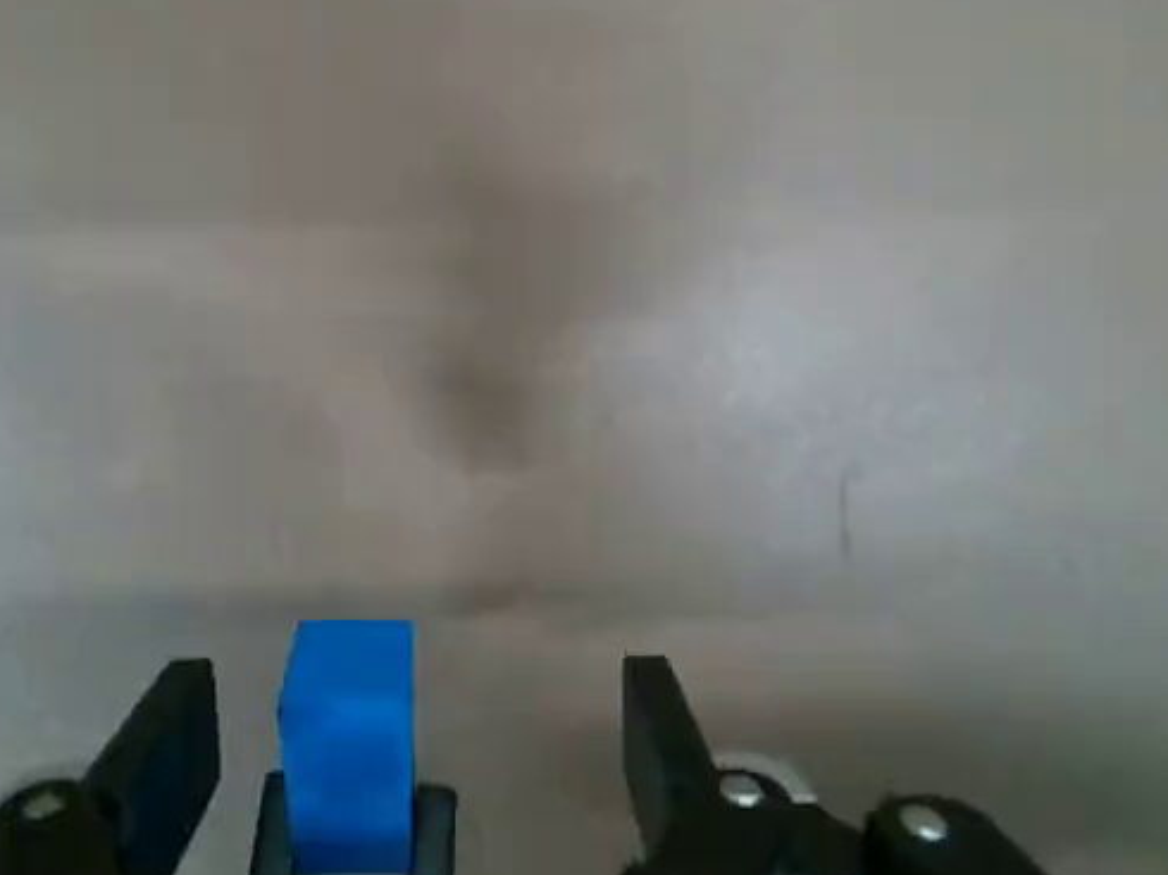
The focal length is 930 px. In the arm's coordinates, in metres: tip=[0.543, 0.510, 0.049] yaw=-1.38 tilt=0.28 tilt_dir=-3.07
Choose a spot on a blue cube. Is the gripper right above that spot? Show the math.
Blue cube: pixel (349, 733)
Where the gripper would land: (426, 680)
Gap right in the image ≈ -0.010 m
Gap up in the image ≈ 0.008 m, ignoring height (the point only appears below the landing spot because of the viewpoint)
Image right, in the arm's axes = (cos(yaw), sin(yaw)) = (cos(-1.38), sin(-1.38)) = (0.190, -0.982)
Image up, in the arm's axes = (-sin(yaw), cos(yaw)) = (0.982, 0.190)
Move = gap right · image right + gap up · image up = -0.010 · (0.190, -0.982) + 0.008 · (0.982, 0.190) = (0.006, 0.011) m
Target = tip + move = (0.543, 0.510) + (0.006, 0.011) = (0.549, 0.521) m
Length of the move = √(0.006² + 0.011²) = 0.013 m
Lined up (within 0.02 m)? 0.013 < 0.02, so yes
